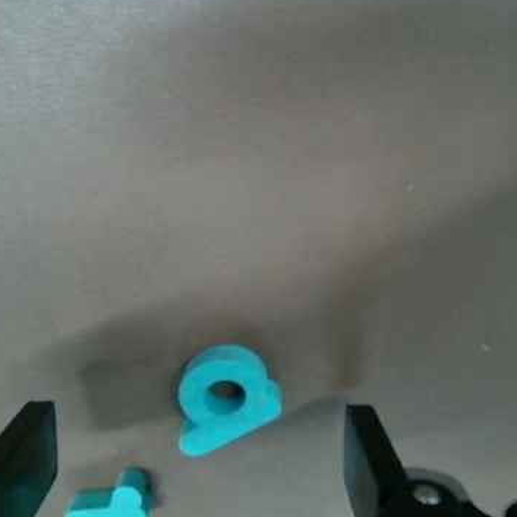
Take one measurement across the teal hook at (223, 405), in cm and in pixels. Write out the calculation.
Physical span ≈ 2.5 cm
Edges: (198, 354), (239, 436)
Span in pixels = √((239 − 198)² + (436 − 354)²) = 92 px
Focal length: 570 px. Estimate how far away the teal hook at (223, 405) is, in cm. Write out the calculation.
Distance = focal length × physical span / span in pixels = 570 × 2.5 / 92 = 15.5 cm
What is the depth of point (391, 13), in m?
0.125
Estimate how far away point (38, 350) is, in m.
0.158
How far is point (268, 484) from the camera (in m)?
0.168
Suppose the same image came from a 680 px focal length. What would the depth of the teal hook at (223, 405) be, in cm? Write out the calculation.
Distance = focal length × physical span / span in pixels = 680 × 2.5 / 92 = 18.5 cm
